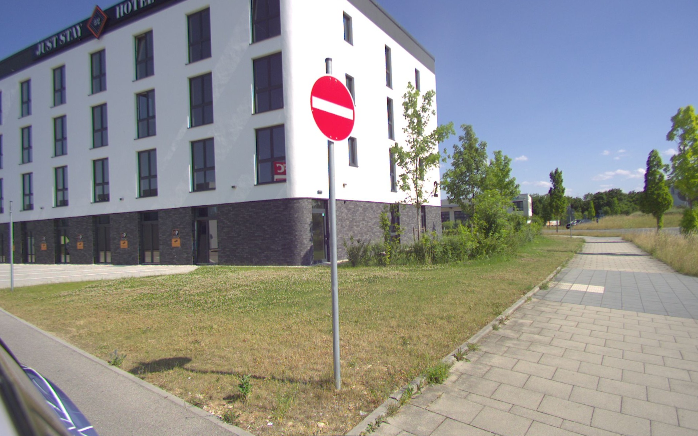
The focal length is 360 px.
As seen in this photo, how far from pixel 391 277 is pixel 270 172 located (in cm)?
908

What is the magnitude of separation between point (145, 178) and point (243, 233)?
7475 mm

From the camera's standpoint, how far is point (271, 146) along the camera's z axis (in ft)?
53.5

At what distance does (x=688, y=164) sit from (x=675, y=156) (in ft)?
1.83

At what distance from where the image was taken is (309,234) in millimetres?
15691

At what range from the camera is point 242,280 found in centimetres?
1087

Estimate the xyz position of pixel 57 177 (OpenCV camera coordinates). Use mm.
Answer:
(-18767, -2522, 23785)

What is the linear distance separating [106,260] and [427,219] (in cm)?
2097

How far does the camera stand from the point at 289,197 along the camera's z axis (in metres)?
15.6

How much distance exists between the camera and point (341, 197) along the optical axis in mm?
17768

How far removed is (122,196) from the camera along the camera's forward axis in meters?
20.5

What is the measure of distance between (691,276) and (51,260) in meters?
31.2

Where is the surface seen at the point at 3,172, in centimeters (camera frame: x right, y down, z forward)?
(-2459, -314, 2623)

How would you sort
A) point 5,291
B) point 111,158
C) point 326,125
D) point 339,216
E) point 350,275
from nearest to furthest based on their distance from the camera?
point 326,125 → point 350,275 → point 5,291 → point 339,216 → point 111,158

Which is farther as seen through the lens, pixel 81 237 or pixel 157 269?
pixel 81 237

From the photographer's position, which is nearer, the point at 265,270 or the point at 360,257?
the point at 360,257

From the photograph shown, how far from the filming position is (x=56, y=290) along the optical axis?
485 inches

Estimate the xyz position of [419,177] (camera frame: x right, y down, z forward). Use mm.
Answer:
(2964, -1483, 14133)

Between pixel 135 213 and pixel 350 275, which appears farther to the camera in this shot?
pixel 135 213

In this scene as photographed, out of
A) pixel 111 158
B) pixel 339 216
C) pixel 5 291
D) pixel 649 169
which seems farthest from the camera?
pixel 649 169

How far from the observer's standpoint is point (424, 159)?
1395 cm

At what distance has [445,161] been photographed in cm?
1301

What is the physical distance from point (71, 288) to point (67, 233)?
12624mm
